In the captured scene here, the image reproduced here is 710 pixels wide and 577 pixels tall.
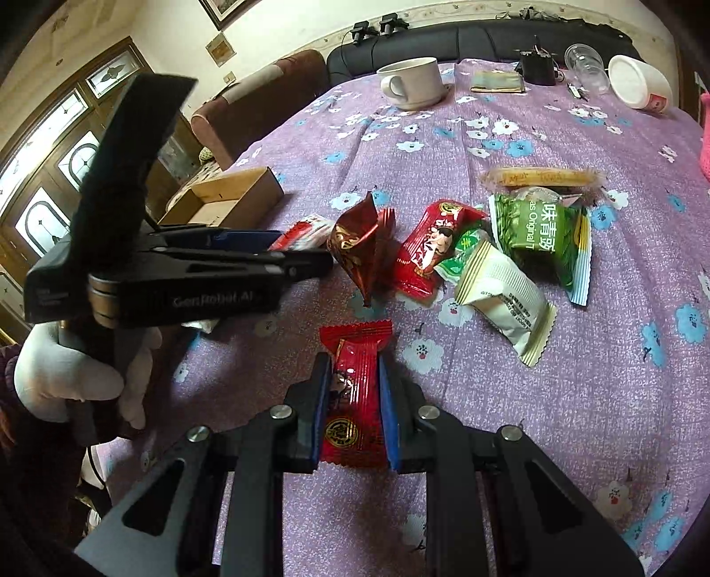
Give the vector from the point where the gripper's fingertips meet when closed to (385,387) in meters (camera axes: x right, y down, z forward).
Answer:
(0.011, -0.003, -0.035)

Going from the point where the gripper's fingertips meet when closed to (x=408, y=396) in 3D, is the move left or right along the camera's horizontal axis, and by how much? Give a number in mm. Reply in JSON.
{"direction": "right", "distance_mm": 18}

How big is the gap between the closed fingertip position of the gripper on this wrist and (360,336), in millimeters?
17

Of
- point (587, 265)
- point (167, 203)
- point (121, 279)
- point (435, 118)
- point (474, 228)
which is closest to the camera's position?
point (121, 279)

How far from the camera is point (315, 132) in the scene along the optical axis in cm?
35.4

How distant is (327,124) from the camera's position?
1.184 ft

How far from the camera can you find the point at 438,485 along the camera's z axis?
0.050 metres

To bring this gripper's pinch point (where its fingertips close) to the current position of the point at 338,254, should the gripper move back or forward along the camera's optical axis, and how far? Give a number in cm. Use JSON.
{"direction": "forward", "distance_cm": 2.0}

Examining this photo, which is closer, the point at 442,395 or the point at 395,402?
the point at 395,402

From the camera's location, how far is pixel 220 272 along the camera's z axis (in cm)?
9.5

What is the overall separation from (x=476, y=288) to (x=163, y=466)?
4.88 inches

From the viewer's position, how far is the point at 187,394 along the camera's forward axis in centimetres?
16.3

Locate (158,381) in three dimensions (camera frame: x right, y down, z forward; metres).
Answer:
(-0.167, 0.076, 0.183)

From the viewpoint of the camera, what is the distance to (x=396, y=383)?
3.67 inches

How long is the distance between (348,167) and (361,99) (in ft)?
0.927

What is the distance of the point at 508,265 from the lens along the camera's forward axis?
0.100 m

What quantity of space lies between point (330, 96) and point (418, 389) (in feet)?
1.956

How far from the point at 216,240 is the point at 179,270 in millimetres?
89

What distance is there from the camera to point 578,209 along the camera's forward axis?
9.5 cm

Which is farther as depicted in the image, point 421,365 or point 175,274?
point 421,365

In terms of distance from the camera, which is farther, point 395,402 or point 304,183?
point 304,183

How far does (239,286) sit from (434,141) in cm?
21.8

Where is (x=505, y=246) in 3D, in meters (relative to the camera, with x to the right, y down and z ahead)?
(0.073, -0.022, 0.114)

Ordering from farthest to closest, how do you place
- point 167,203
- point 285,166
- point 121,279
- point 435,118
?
point 167,203 > point 285,166 > point 435,118 > point 121,279

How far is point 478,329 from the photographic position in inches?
4.65

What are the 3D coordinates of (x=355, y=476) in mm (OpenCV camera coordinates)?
(1, 80, 100)

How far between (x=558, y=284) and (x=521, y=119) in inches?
8.27
